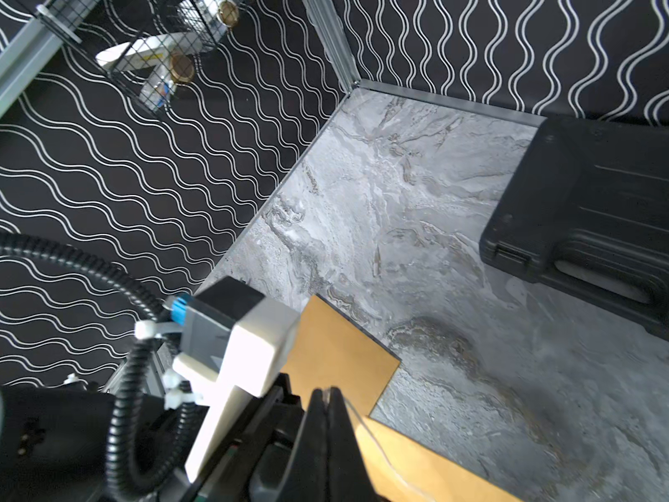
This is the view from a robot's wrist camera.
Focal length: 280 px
measured depth of the point at (x=613, y=285) - 31.4 cm.
the point at (x=388, y=51) depth from viewpoint - 56.9 cm.
camera proximity the point at (x=389, y=243) vs the point at (x=333, y=74) - The point at (x=389, y=243).
the point at (x=388, y=51) to the point at (x=333, y=74) straight line - 15.4 cm.
Euclidean distance the point at (x=655, y=380) to the point at (x=554, y=398) - 8.7 cm.
Distance (the point at (x=613, y=285), the point at (x=389, y=243)) - 26.4 cm.
